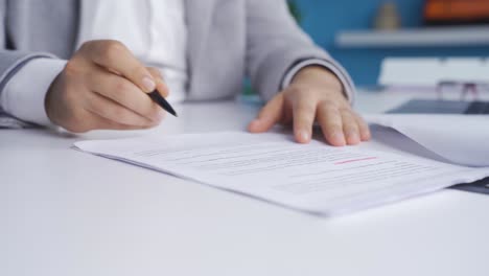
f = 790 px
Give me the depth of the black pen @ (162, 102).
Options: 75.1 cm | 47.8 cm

75.1 cm

